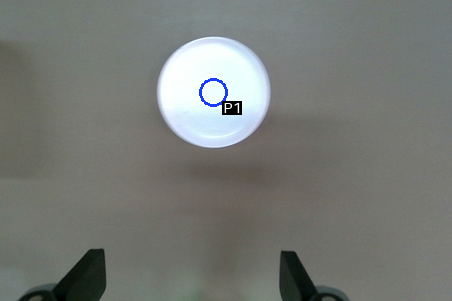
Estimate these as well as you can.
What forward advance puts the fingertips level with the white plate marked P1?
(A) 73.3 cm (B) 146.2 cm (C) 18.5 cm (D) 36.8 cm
D
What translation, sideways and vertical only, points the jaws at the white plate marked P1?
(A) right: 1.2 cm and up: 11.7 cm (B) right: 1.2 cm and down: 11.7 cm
A
